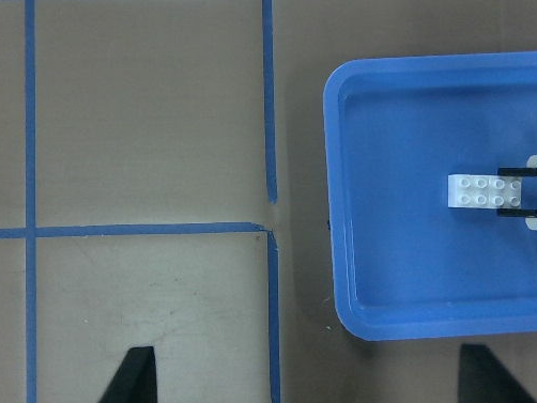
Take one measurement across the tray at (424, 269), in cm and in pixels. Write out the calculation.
True span: about 26.3 cm
Opposite edges: (461, 56), (473, 333)
Span in pixels = sqrt((473 - 461)^2 + (333 - 56)^2) = 277 px
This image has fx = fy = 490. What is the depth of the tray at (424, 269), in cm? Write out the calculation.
Depth = focal length * true span / span in pixels = 490 * 26.3 / 277 = 46.5 cm
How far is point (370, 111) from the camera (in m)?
0.50
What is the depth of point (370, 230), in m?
0.50
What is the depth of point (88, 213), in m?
0.50
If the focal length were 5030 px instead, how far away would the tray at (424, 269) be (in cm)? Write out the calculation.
Depth = focal length * true span / span in pixels = 5030 * 26.3 / 277 = 477.6 cm
